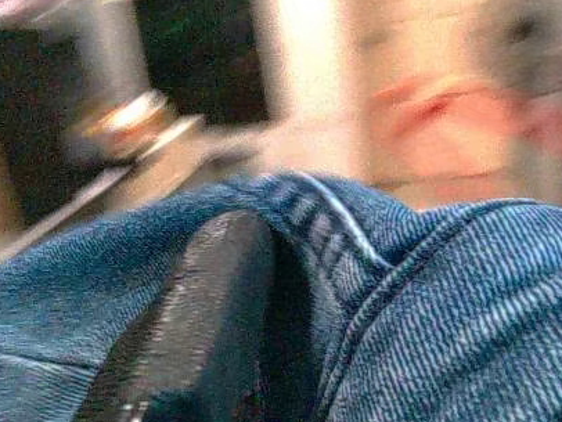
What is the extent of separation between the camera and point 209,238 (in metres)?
0.085

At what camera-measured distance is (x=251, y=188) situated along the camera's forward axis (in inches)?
4.59

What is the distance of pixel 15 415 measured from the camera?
0.109 m

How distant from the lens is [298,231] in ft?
0.337

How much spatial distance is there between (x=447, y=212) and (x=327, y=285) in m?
0.023

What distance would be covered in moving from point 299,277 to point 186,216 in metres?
0.028

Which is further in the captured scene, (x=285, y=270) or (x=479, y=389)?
(x=285, y=270)

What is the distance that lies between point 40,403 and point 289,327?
0.050m

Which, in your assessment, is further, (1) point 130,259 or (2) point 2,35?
(2) point 2,35

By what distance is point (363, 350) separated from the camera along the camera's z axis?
3.23 inches

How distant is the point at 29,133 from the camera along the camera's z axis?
39.30 inches

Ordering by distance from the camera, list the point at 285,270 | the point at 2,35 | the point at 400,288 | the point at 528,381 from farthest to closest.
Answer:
the point at 2,35
the point at 285,270
the point at 400,288
the point at 528,381

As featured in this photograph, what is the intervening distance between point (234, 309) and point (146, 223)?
0.049m

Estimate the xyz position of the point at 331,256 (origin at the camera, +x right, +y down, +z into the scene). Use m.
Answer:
(0.009, 0.008, 0.094)

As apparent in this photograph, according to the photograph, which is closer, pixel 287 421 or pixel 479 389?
pixel 479 389

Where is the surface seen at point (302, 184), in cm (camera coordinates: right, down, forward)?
(0.4, -0.5, 10.8)

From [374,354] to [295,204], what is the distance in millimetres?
36

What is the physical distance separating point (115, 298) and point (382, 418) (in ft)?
0.206

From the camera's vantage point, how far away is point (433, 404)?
0.225 feet

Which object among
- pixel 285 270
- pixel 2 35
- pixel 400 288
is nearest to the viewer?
pixel 400 288

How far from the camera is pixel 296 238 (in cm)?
10.2

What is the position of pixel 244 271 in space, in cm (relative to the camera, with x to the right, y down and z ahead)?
(-0.5, 0.8, 7.8)

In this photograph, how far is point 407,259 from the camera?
0.270 ft
